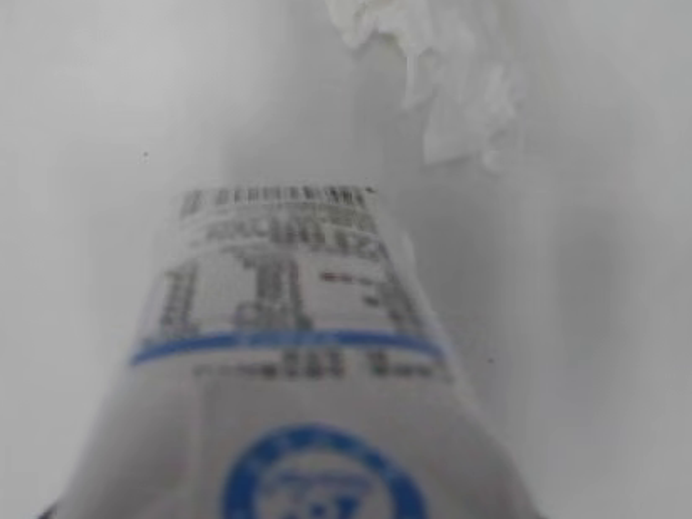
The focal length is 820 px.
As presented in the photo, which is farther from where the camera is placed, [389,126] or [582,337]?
[582,337]

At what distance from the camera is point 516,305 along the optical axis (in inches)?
9.47

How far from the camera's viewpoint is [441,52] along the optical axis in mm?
191

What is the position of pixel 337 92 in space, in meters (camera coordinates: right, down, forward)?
(-0.002, -0.043, 0.213)

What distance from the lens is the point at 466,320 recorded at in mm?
241

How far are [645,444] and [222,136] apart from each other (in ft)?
0.522

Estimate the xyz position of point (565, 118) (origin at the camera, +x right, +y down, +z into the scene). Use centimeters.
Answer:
(5.7, -3.7, 22.1)

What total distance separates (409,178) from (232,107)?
51 mm

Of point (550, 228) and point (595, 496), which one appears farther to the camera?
point (595, 496)

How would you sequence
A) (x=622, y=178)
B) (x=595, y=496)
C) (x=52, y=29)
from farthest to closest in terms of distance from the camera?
1. (x=595, y=496)
2. (x=622, y=178)
3. (x=52, y=29)

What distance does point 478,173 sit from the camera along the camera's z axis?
0.225 meters

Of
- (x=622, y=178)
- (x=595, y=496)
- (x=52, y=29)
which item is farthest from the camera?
(x=595, y=496)

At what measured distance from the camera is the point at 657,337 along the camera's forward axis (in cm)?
24.7

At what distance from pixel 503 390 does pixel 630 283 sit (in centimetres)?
4.7

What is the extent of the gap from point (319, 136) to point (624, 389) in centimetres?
12.0

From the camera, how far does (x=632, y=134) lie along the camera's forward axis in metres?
0.224

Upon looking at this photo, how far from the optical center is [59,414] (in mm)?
243

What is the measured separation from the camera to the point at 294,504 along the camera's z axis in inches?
2.65

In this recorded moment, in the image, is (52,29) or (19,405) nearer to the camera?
(52,29)

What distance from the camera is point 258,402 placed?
0.076 metres

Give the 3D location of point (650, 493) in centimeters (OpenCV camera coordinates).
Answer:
(9.5, 7.3, 26.8)

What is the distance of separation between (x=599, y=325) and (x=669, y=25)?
83mm
